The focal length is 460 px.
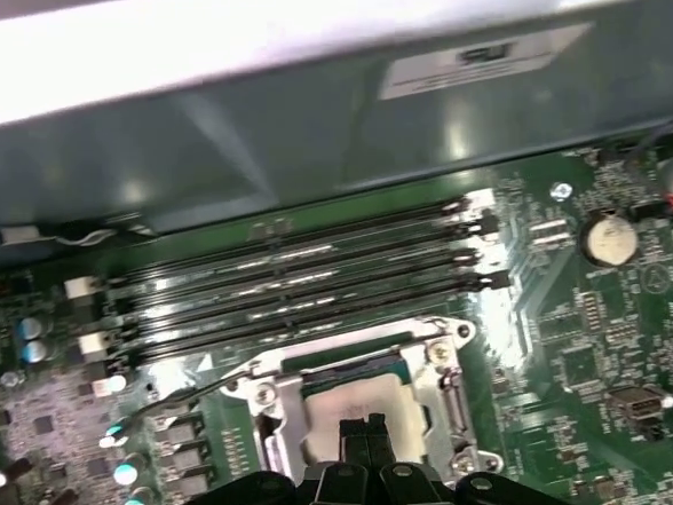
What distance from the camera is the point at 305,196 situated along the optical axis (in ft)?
0.553

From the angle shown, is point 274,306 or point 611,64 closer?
point 611,64

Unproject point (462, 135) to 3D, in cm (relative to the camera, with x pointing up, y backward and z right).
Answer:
(3.2, -12.5, 3.5)

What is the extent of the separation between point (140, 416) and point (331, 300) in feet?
0.288

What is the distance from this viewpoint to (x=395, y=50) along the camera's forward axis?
62mm

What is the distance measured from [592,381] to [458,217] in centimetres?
9.0

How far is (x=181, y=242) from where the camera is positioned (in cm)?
17.7

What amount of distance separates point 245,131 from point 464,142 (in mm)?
75

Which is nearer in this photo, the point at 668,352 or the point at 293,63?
the point at 293,63

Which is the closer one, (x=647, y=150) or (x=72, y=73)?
(x=72, y=73)

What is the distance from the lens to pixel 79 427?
0.573 ft

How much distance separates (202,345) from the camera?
17.7 centimetres

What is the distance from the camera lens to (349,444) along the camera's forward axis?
0.134 m

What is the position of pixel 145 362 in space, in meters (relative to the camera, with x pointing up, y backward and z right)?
(-0.043, -0.175, -0.074)

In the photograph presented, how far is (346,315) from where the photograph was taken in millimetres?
179

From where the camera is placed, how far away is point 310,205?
0.179 metres

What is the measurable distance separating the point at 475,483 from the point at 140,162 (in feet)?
0.335

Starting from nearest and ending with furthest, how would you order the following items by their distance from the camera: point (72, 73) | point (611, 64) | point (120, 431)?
point (72, 73) → point (611, 64) → point (120, 431)

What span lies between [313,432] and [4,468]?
4.54 inches

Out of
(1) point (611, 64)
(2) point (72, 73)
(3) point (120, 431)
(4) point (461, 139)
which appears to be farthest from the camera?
(3) point (120, 431)

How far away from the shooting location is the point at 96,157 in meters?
0.083

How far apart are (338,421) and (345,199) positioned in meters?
0.085

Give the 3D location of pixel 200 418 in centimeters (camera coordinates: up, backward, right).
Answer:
(-6.5, -17.7, -5.3)
